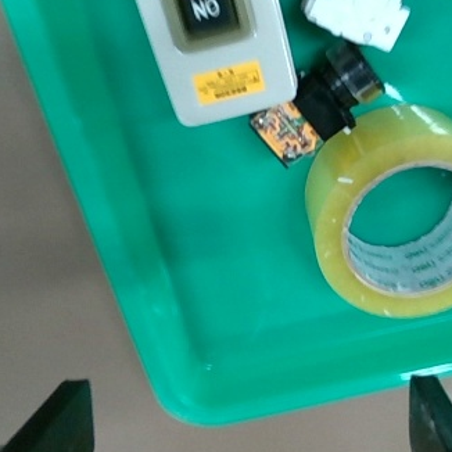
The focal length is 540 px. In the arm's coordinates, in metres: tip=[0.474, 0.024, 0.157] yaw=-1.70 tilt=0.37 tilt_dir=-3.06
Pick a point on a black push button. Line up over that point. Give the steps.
Black push button: at (207, 6)
Going straight down, the gripper lands at: (245, 173)
Offset right in the picture ≈ -0.012 m
Offset up in the picture ≈ 0.099 m
Picture right, in the arm's axes = (cos(yaw), sin(yaw)) = (cos(-1.70), sin(-1.70)) = (-0.129, -0.992)
Picture up, in the arm's axes = (-sin(yaw), cos(yaw)) = (0.992, -0.129)
Move = offset right × picture right + offset up × picture up = -0.012 × (-0.129, -0.992) + 0.099 × (0.992, -0.129) = (0.100, -0.001) m
Goal = tip + move = (0.474, 0.024) + (0.100, -0.001) = (0.574, 0.023) m
Distance to move = √(0.100² + (-0.001)²) = 0.100 m
Lined up before the move (within 0.02 m)? 0.100 ≥ 0.02, so no
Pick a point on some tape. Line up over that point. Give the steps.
Tape: at (423, 276)
Going straight down, the gripper lands at: (245, 173)
Offset right in the picture ≈ 0.099 m
Offset up in the picture ≈ -0.057 m
Picture right, in the arm's axes = (cos(yaw), sin(yaw)) = (cos(-1.70), sin(-1.70)) = (-0.129, -0.992)
Picture up, in the arm's axes = (-sin(yaw), cos(yaw)) = (0.992, -0.129)
Move = offset right × picture right + offset up × picture up = 0.099 × (-0.129, -0.992) + (-0.057) × (0.992, -0.129) = (-0.069, -0.091) m
Goal = tip + move = (0.474, 0.024) + (-0.069, -0.091) = (0.405, -0.067) m
Distance to move = √((-0.069)² + (-0.091)²) = 0.114 m
Lined up before the move (within 0.02 m)? 0.114 ≥ 0.02, so no
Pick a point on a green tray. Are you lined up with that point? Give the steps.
Green tray: at (241, 330)
Going straight down, the gripper lands at: (245, 173)
Offset right in the picture ≈ -0.009 m
Offset up in the picture ≈ -0.113 m
Picture right, in the arm's axes = (cos(yaw), sin(yaw)) = (cos(-1.70), sin(-1.70)) = (-0.129, -0.992)
Picture up, in the arm's axes = (-sin(yaw), cos(yaw)) = (0.992, -0.129)
Move = offset right × picture right + offset up × picture up = -0.009 × (-0.129, -0.992) + (-0.113) × (0.992, -0.129) = (-0.111, 0.024) m
Goal = tip + move = (0.474, 0.024) + (-0.111, 0.024) = (0.363, 0.048) m
Distance to move = √((-0.111)² + 0.024²) = 0.114 m
Lined up (within 0.02 m)? 0.114 ≥ 0.02, so no
